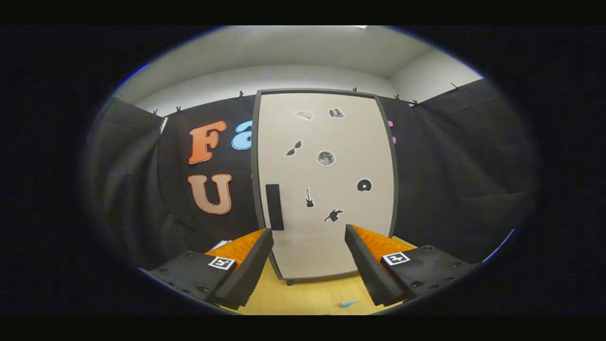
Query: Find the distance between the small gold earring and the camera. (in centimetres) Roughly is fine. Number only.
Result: No small gold earring in this image
Query: From where this photo was taken, how far away is the spot at (x=294, y=168) in centimetres? Roughly is fine. Number only.
Result: 39
Query: is the dark upright handle closer than 70 centimetres to the camera
Result: Yes
Query: From this vantage point, how far off is the cabinet door in centimetres? Roughly is fine. Number only.
Result: 41
